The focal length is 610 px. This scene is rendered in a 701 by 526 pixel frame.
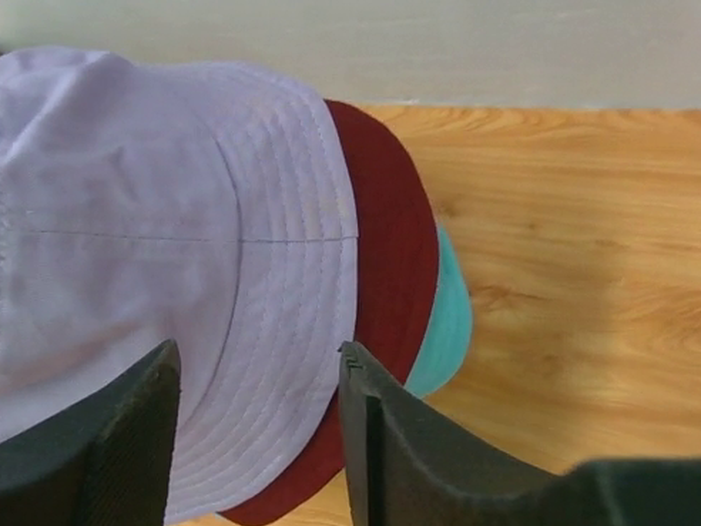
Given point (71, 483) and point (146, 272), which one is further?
point (146, 272)

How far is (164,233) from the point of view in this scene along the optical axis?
18.6cm

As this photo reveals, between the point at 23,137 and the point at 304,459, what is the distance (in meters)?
0.162

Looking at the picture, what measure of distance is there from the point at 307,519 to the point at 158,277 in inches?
9.65

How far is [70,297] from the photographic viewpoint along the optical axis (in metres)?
0.169

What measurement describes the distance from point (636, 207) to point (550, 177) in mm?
56

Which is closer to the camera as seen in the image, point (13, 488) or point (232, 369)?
point (13, 488)

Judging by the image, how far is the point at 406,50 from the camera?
1.438 ft

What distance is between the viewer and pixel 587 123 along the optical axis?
0.435 m

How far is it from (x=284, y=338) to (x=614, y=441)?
0.218m

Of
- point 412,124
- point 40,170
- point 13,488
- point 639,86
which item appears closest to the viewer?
point 13,488

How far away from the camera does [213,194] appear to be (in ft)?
0.660

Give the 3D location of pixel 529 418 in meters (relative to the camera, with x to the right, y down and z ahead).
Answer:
(0.101, 0.089, 0.361)

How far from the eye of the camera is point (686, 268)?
373 millimetres

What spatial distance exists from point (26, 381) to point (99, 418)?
10.7cm

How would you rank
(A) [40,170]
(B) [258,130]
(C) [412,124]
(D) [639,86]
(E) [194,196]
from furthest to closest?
(C) [412,124] → (D) [639,86] → (B) [258,130] → (E) [194,196] → (A) [40,170]

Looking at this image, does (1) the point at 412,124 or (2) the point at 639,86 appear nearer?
(2) the point at 639,86

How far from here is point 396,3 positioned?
40.1 cm

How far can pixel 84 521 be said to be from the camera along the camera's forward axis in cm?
7.0

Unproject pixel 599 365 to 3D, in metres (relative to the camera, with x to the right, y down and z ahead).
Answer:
(0.140, 0.059, 0.363)

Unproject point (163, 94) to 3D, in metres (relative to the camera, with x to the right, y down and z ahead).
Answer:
(-0.066, -0.059, 0.210)

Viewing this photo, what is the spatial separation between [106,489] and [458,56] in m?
0.404

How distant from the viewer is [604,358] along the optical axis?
0.364 meters
